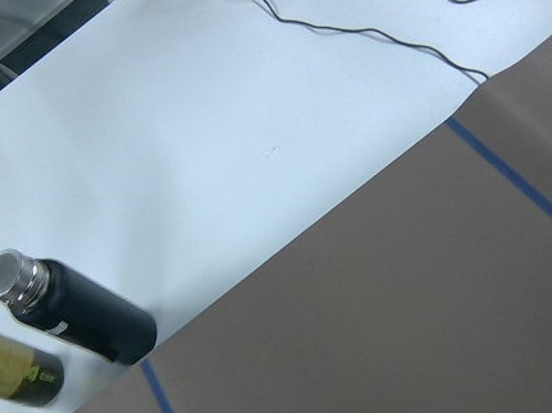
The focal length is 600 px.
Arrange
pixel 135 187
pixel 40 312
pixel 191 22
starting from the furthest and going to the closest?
pixel 191 22 → pixel 135 187 → pixel 40 312

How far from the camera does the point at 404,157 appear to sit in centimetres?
61.5

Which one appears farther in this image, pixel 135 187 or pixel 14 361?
pixel 135 187

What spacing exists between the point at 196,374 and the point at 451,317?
25.4 cm

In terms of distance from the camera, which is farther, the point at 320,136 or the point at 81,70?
the point at 81,70

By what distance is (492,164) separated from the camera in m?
0.577

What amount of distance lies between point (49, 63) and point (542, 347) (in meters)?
0.943

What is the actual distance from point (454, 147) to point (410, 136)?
5.95 inches

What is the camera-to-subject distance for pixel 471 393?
48.9cm

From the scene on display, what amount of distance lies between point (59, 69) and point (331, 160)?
0.564m

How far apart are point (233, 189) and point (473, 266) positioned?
0.368 m

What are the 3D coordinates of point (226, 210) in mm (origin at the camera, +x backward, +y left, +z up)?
(-797, 66, -5)

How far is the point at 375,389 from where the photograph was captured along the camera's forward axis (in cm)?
52.0

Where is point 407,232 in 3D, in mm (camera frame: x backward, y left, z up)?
(-577, -129, -25)

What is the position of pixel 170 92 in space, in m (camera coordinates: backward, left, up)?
(-0.941, 0.162, 0.176)

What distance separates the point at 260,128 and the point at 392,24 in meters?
0.236

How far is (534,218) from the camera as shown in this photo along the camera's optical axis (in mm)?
538

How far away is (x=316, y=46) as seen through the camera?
0.877 m

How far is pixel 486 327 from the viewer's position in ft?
1.670

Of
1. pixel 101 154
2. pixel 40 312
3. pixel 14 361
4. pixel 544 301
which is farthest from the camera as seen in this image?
pixel 101 154

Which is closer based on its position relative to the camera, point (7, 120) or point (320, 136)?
point (320, 136)

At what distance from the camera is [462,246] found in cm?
55.1

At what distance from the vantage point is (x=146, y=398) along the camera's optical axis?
598 mm
